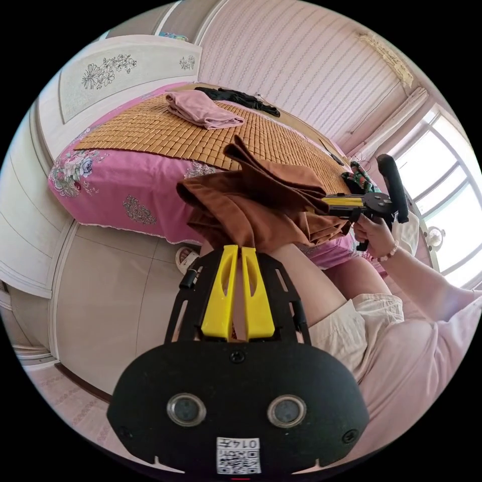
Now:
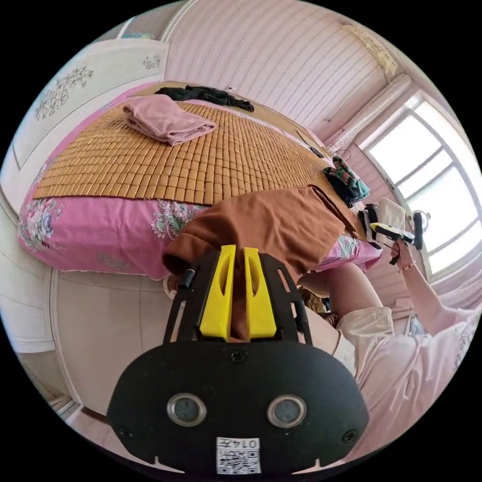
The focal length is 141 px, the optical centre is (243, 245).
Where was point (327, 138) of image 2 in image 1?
[350, 150]
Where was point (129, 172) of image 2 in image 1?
[170, 140]
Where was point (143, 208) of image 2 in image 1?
[179, 164]
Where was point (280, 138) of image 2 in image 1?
[302, 141]
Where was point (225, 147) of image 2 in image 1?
[251, 138]
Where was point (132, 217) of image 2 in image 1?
[169, 168]
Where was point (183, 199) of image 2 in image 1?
[213, 163]
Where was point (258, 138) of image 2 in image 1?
[281, 137]
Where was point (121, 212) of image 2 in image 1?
[160, 163]
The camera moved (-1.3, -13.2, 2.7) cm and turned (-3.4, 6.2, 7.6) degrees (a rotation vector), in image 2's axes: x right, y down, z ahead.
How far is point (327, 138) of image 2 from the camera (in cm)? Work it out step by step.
In image 1: (350, 150)
Lens distortion: too large to triangulate
Depth: about 174.7 cm
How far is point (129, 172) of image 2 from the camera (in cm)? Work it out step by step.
In image 1: (170, 140)
Lens distortion: too large to triangulate
Depth: about 27.7 cm
